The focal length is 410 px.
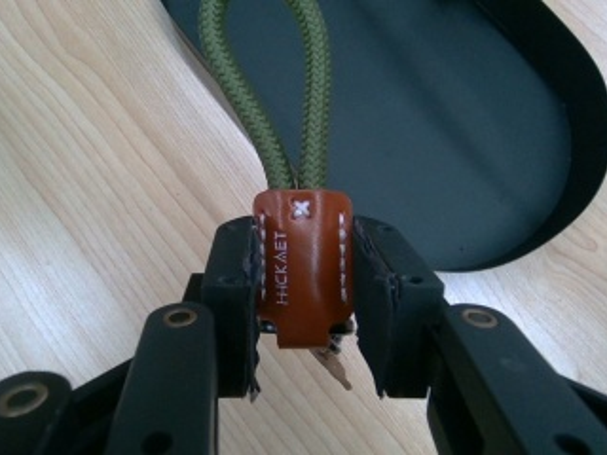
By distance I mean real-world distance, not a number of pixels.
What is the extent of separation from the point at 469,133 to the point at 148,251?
198 millimetres

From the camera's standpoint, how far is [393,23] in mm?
253

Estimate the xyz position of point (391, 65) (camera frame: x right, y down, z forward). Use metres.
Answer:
(0.052, -0.097, 0.250)

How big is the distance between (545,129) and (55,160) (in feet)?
0.956

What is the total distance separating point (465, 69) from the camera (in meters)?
0.249

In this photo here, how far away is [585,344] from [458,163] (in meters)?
0.116

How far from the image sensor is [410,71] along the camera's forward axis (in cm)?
24.9

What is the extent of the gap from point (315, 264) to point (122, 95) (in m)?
0.215

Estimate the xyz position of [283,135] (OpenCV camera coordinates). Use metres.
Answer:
(-0.012, -0.055, 0.244)

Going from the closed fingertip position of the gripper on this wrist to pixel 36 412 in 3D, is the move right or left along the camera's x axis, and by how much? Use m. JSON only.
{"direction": "left", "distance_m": 0.034}

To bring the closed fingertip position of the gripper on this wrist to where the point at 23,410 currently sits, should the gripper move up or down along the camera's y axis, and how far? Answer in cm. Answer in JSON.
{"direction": "down", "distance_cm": 1.7}

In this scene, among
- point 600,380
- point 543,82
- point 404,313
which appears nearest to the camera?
point 404,313

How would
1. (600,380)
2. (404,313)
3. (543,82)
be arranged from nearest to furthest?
(404,313) < (600,380) < (543,82)

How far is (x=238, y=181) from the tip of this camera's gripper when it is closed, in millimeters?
140

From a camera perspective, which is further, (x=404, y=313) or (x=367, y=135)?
(x=367, y=135)

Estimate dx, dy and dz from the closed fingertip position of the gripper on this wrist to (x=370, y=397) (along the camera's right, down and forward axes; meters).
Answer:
(0.037, 0.085, 0.113)

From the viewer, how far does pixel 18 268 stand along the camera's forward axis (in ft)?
0.778

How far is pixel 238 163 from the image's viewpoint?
0.244 meters

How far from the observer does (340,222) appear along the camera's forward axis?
9.9cm

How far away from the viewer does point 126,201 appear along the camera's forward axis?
242 mm

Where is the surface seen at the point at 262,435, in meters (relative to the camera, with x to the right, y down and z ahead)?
(-0.023, 0.114, 0.224)

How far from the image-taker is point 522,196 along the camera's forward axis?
23.9cm

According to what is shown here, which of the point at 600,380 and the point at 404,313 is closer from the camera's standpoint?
the point at 404,313

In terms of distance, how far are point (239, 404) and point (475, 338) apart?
0.188 meters

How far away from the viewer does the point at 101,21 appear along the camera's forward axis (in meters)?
0.258

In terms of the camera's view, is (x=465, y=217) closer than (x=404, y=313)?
No

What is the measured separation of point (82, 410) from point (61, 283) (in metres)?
0.209
